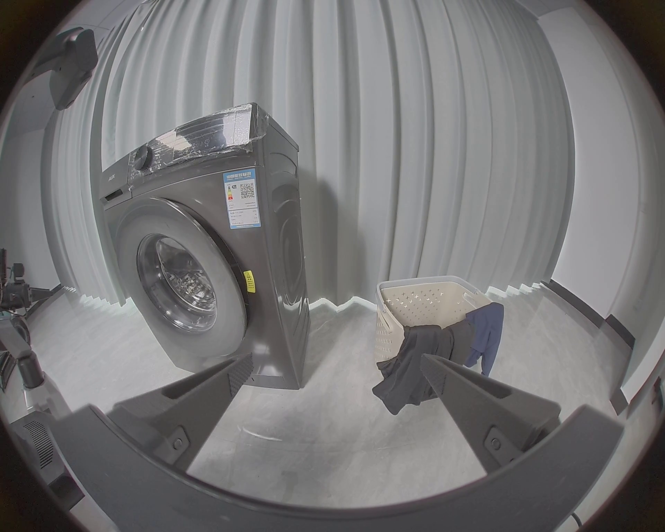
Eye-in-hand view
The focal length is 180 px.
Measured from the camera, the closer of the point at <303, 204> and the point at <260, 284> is the point at <260, 284>.
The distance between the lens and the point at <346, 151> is 724 mm.
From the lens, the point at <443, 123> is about 675 mm away.
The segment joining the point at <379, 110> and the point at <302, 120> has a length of 352 mm.
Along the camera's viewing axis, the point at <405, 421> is 455 mm out.
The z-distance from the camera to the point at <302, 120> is 667 mm.
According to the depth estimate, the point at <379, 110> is 647 mm from the camera.
